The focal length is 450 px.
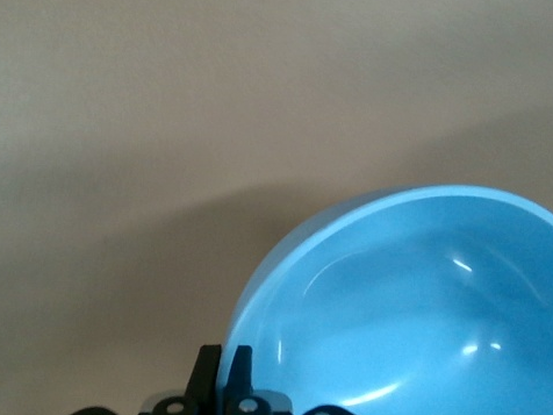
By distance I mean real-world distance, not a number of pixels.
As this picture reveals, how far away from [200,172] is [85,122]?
0.07 metres

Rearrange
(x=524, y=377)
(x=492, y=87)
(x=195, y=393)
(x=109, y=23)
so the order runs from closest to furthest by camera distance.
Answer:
(x=195, y=393), (x=524, y=377), (x=109, y=23), (x=492, y=87)

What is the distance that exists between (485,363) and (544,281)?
4.1 centimetres

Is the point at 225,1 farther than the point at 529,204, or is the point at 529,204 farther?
the point at 225,1

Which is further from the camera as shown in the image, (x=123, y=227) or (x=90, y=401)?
(x=90, y=401)

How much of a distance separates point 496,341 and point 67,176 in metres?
0.22

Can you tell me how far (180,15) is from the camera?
0.22 meters

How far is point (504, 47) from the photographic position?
0.24 metres

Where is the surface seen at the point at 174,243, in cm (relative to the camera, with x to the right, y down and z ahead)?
(-5.8, 2.1, 25.6)

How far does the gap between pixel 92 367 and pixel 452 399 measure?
208 mm

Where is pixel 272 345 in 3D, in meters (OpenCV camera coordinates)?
(-0.002, 0.055, 0.180)

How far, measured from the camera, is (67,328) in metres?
0.27

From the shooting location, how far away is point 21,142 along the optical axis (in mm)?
233

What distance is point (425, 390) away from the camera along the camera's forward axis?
185 mm

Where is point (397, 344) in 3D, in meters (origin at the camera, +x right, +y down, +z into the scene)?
(0.049, 0.056, 0.186)

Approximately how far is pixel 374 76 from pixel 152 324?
7.56 inches

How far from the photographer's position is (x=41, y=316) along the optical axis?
0.26 meters

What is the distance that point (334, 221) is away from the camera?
130 millimetres

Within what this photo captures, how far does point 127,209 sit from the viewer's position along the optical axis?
0.25 meters

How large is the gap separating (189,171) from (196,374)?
13.0 cm

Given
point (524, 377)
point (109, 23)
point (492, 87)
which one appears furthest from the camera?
point (492, 87)

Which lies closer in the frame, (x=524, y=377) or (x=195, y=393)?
(x=195, y=393)

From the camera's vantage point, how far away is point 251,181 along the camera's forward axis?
24.9cm
